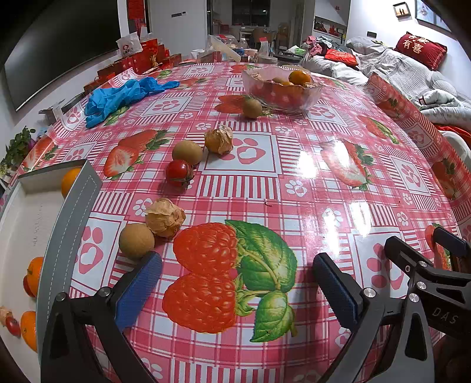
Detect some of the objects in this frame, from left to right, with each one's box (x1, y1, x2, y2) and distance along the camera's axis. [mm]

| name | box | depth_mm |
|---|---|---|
| brown round fruit | [119, 223, 155, 260] | 97 |
| red gift box | [132, 51, 152, 75] | 1495 |
| dried physalis fruit | [145, 198, 186, 238] | 109 |
| red cherry tomato | [165, 160, 194, 188] | 136 |
| brown round fruit | [172, 140, 203, 166] | 150 |
| dried physalis fruit | [205, 124, 233, 154] | 158 |
| clear plastic bowl | [242, 66, 323, 112] | 202 |
| brown round fruit | [243, 99, 263, 119] | 208 |
| brown round fruit | [288, 70, 311, 86] | 230 |

